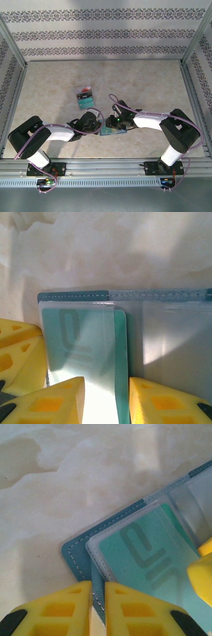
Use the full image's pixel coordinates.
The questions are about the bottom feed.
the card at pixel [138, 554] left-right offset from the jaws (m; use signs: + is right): 0.021
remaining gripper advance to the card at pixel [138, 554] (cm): 1.3
